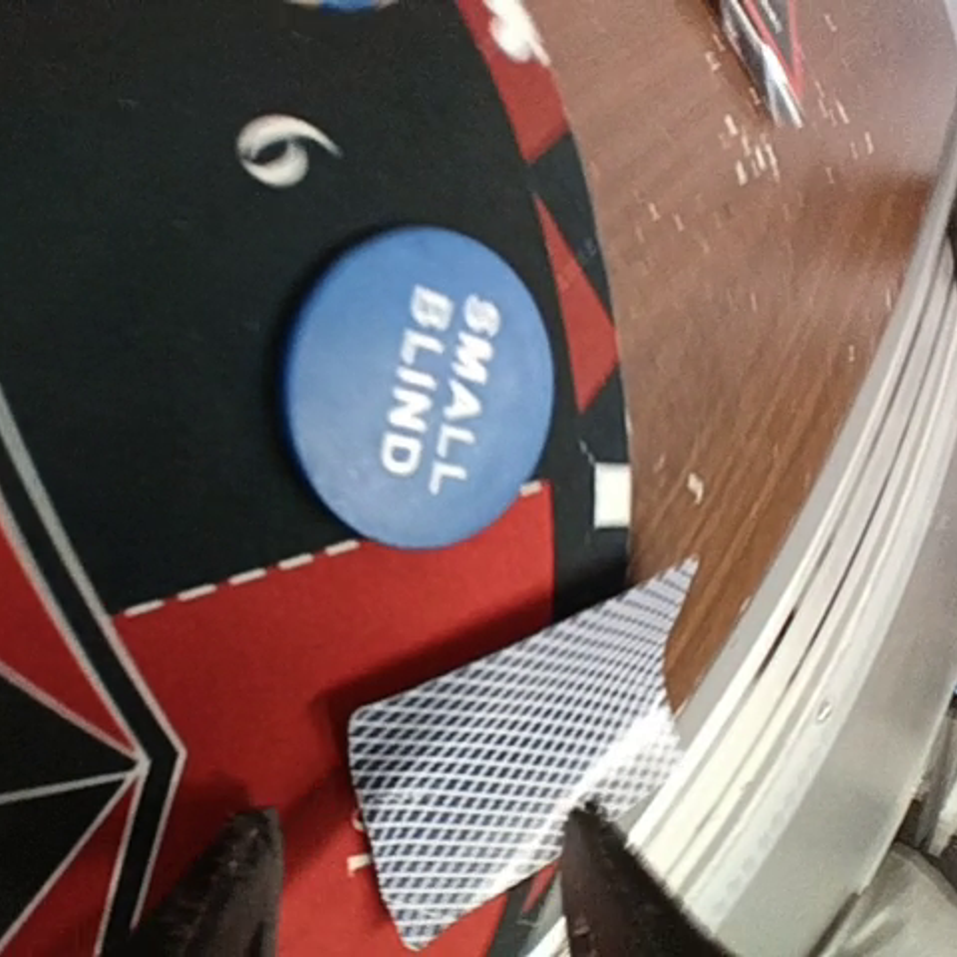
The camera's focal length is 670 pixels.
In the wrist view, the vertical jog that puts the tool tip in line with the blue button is six centimetres up.
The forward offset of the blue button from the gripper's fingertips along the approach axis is three centimetres.
